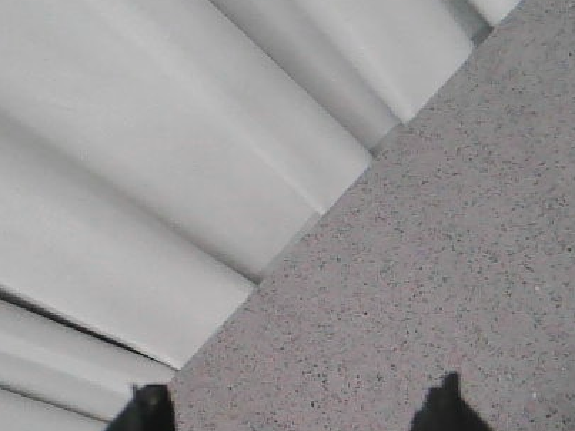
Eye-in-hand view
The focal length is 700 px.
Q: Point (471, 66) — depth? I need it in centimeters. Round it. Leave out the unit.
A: 62
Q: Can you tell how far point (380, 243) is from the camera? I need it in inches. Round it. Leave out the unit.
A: 23
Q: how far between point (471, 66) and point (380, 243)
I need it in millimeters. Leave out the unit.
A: 181
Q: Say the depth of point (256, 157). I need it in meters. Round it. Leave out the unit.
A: 0.56
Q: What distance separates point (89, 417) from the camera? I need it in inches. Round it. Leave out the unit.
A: 24
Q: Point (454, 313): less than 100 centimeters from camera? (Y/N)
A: Y
